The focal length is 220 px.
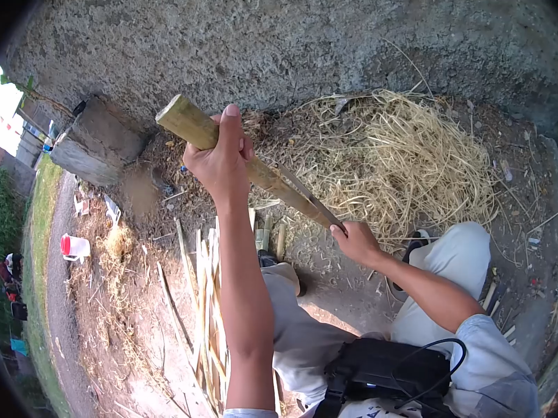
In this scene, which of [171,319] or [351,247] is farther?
[171,319]

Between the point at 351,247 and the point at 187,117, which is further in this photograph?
the point at 351,247

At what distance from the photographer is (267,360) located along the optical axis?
0.286 meters

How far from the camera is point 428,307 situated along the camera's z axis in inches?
11.36

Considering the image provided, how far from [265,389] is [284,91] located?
109.2 centimetres

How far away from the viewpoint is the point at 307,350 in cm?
35.1

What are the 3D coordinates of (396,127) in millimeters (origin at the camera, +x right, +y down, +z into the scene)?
(466, -331, 730)

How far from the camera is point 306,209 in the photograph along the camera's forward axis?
0.514 metres

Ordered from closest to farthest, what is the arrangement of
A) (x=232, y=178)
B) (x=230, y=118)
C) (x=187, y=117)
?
1. (x=187, y=117)
2. (x=230, y=118)
3. (x=232, y=178)

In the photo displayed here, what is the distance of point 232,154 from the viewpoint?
22.8cm

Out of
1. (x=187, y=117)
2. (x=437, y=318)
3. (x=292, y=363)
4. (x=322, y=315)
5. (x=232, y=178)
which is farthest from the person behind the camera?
(x=322, y=315)

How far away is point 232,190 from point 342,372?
0.342m

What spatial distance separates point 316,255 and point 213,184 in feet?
2.107

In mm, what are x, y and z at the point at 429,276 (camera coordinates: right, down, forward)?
(279, 127, 316)

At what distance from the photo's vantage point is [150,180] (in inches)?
42.44

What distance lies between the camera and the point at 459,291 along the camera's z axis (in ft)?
0.851

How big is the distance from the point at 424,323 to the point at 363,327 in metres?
0.395

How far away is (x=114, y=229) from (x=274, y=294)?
4.213 feet

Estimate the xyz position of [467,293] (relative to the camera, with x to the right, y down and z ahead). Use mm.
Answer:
(334, 154, 250)

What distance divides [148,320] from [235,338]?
101.0 centimetres

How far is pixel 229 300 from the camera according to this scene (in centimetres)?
28.2

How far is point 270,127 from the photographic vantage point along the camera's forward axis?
1.005 m

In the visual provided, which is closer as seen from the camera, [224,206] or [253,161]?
[224,206]
